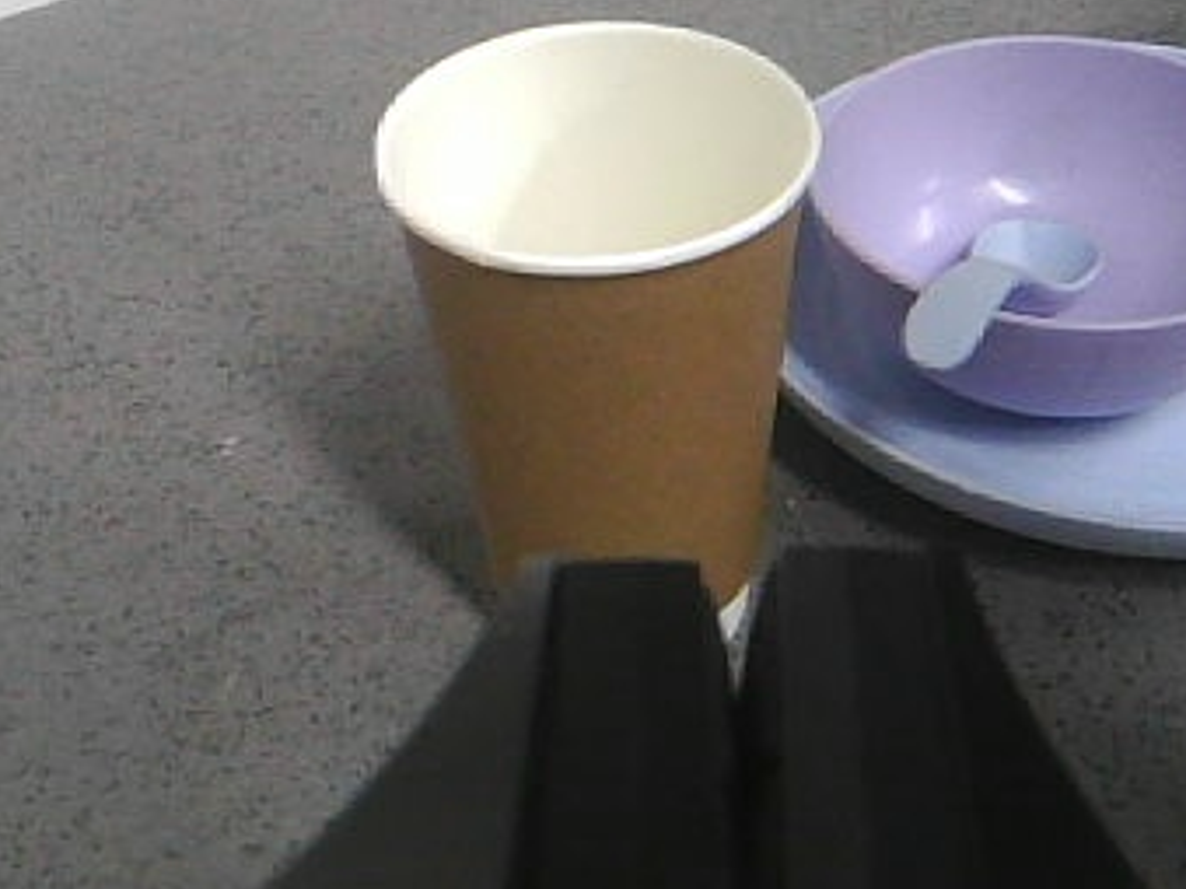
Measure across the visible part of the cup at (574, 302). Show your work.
Actual span: about 7.1 cm
Edge pixels: (418, 288), (780, 322)
Span in pixels = sqrt((780 - 418)^2 + (322 - 288)^2) = 364 px
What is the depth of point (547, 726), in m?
0.093
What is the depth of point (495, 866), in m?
0.079
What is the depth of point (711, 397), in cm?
34.2
